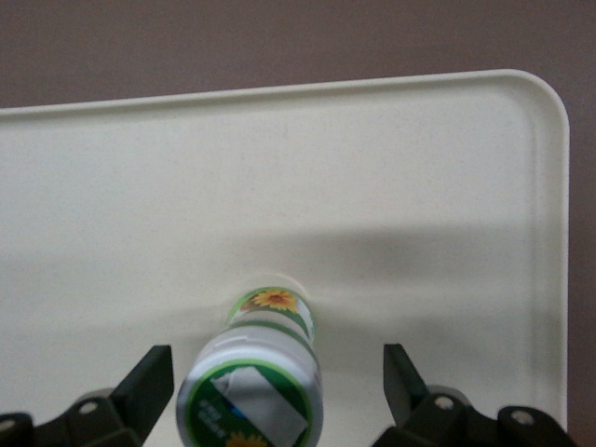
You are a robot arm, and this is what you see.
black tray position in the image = no black tray in view
tray position in the image = 419,186
